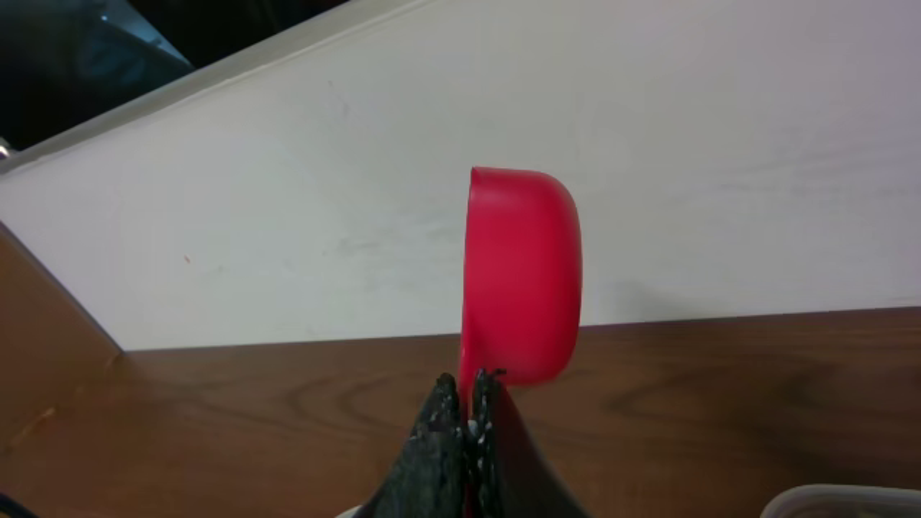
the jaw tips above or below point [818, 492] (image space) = Above
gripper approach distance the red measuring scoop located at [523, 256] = 2.2 cm
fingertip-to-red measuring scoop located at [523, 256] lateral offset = Right 1.5 cm
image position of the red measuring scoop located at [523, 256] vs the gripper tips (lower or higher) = Higher
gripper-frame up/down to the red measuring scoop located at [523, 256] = Up 2.8 cm
